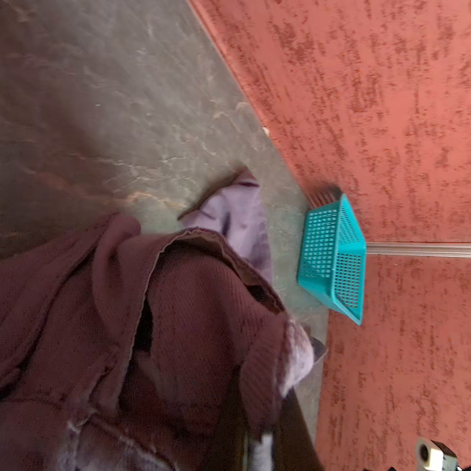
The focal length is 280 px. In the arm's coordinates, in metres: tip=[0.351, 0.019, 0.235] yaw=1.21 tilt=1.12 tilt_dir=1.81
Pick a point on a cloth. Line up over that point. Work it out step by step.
Cloth: pixel (16, 369)
Going straight down, the gripper lands at: (37, 314)
Gap right in the picture ~ -0.011 m
Gap up in the picture ~ -0.028 m
Picture right, in the arm's axes = (cos(yaw), sin(yaw)) = (cos(1.21), sin(1.21)) = (0.353, 0.936)
Picture up, in the arm's axes = (-sin(yaw), cos(yaw)) = (-0.936, 0.353)
Move = gap right * picture right + gap up * picture up = -0.011 * (0.353, 0.936) + (-0.028) * (-0.936, 0.353) = (0.022, -0.020) m
Goal = tip + move = (0.351, 0.019) + (0.022, -0.020) = (0.373, -0.001) m
Length of the move = sqrt(0.022**2 + (-0.020)**2) = 0.030 m
Lined up already (within 0.02 m)? 0.030 >= 0.02, so no
